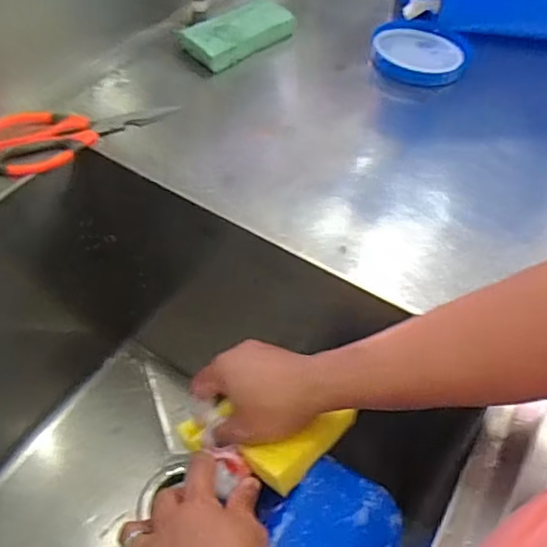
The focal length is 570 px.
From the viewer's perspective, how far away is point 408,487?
708 millimetres

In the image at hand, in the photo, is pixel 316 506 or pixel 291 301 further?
pixel 291 301

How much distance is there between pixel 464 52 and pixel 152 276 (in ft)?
1.582

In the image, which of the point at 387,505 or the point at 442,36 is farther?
the point at 442,36

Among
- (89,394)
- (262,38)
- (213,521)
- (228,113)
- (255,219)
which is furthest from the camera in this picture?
(89,394)

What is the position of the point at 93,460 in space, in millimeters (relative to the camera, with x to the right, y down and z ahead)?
(-249, 258, 785)

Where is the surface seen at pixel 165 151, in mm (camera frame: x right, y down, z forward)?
(-111, -125, 579)

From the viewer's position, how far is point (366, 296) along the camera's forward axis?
0.493 m

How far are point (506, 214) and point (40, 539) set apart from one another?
2.283 feet

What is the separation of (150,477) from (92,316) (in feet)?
0.855

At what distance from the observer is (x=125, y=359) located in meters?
0.849

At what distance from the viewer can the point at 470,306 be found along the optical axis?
363 millimetres

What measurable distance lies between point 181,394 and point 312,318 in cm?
34.0

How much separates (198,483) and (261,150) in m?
0.340

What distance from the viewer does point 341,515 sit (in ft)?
1.388

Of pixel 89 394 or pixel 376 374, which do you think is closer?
pixel 376 374

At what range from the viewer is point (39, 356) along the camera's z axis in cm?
97.8

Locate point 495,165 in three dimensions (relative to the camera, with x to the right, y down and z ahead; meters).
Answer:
(0.242, -0.118, 0.617)

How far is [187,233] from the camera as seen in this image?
0.579 meters

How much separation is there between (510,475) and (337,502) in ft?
0.409

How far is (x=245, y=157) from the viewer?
1.925 ft

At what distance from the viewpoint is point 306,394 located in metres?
0.403

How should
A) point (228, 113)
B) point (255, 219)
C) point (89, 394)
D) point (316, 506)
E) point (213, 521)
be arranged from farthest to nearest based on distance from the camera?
1. point (89, 394)
2. point (228, 113)
3. point (255, 219)
4. point (316, 506)
5. point (213, 521)
